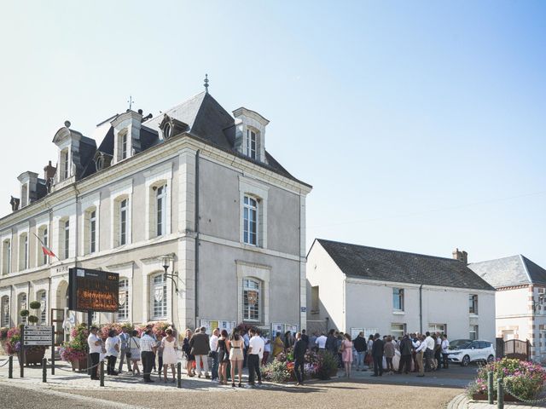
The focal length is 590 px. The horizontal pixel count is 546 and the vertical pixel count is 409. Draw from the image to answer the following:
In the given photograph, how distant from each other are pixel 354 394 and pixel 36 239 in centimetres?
2040

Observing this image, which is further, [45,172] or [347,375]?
[45,172]

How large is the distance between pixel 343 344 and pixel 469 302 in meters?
20.2

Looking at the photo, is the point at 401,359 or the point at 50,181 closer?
the point at 401,359

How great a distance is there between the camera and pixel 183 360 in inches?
733

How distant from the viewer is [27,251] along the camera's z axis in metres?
29.3

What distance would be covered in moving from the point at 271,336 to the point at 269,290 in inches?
66.2

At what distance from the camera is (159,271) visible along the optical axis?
20031 mm

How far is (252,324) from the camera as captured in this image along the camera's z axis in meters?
21.4

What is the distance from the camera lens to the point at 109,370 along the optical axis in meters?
16.5

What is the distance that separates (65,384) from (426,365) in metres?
12.8

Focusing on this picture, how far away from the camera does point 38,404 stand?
10.8 meters

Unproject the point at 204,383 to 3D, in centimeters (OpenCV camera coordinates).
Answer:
(-176, 461, 1508)

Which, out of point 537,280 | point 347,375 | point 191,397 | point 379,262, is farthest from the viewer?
point 537,280

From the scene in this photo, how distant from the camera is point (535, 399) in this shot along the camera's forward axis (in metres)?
11.9

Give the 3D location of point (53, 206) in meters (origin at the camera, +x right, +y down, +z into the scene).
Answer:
(-9.94, 0.10, 26.58)

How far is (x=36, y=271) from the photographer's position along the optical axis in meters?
27.9

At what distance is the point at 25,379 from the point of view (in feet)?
50.3

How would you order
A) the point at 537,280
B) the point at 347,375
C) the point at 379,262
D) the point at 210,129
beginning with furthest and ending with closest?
1. the point at 537,280
2. the point at 379,262
3. the point at 210,129
4. the point at 347,375

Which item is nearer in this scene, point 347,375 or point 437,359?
point 347,375

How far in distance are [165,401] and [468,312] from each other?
27.9 meters

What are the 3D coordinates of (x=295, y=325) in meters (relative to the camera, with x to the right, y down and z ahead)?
(0.90, 4.83, 23.50)

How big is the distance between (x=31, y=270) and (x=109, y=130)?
8270 mm
